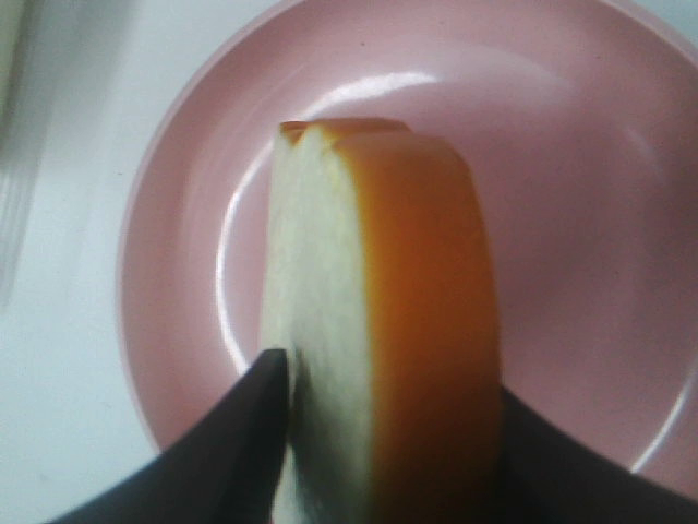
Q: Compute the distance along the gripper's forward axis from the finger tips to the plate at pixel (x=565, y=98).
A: 6.5 cm
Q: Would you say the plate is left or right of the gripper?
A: Right
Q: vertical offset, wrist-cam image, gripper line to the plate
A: 5.4 cm up
